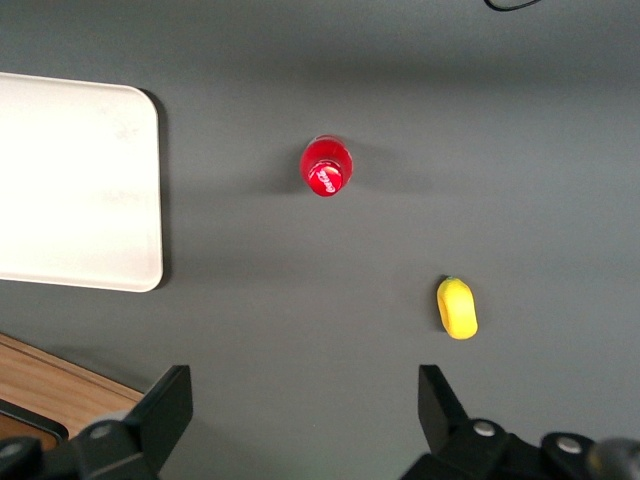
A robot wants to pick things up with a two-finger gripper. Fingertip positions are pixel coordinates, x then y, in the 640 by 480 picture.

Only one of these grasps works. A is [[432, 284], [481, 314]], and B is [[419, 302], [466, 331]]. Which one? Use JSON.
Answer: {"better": "A", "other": "slips"}

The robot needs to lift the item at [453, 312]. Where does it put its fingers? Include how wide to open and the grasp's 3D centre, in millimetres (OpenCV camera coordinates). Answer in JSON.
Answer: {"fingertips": [[431, 309], [476, 299]], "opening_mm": 61, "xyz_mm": [176, 88, 525]}

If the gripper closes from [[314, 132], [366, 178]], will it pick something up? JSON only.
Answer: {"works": false, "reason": "slips"}

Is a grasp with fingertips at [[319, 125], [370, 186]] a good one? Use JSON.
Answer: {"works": false, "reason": "slips"}

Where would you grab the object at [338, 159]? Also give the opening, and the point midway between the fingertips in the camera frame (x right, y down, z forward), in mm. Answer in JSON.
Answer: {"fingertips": [[294, 165], [352, 163]], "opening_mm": 50, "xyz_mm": [-1, -65, 331]}

